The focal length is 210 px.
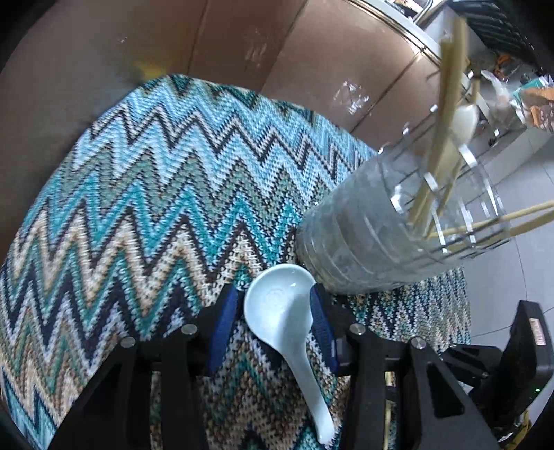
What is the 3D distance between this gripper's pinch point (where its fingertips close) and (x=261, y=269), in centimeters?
1.9

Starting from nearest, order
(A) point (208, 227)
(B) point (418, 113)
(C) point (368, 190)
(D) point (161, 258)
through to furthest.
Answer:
(C) point (368, 190), (D) point (161, 258), (A) point (208, 227), (B) point (418, 113)

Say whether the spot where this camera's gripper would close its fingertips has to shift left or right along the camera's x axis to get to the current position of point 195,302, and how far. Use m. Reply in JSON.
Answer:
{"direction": "left", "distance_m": 0.048}

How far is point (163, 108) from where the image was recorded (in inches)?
6.72

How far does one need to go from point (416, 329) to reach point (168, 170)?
288mm

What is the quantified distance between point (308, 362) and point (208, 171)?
0.524ft

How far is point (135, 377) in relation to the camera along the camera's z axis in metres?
0.050

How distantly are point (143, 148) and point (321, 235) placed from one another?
16.1cm

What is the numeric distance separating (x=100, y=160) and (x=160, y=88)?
121 millimetres

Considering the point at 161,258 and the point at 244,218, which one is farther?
the point at 244,218

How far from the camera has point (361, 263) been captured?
0.109 m

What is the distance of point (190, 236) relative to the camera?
0.136m

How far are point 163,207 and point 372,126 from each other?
0.937m

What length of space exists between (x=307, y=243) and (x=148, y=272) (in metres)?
0.109

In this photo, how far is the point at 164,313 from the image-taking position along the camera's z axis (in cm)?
10.9

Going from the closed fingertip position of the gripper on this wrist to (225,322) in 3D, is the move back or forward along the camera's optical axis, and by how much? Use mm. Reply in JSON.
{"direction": "back", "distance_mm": 41}

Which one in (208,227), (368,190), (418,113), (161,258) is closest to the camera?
(368,190)

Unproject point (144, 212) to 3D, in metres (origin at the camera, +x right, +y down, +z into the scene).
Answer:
(-0.090, -0.014, 0.128)

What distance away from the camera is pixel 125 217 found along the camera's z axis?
0.395 ft

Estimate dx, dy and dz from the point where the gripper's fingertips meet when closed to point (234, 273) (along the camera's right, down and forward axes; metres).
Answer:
(-0.026, -0.008, 0.006)

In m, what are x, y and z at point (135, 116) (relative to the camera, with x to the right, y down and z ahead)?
(-0.138, -0.116, 0.155)

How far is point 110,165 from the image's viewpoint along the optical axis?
0.128m

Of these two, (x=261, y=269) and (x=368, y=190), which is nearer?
(x=368, y=190)

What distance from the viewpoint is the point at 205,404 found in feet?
0.303

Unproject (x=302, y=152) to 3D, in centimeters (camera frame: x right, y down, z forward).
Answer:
(3.1, -8.8, 21.8)

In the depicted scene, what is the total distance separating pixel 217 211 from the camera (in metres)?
0.151

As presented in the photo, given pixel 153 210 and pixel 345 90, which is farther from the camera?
pixel 345 90
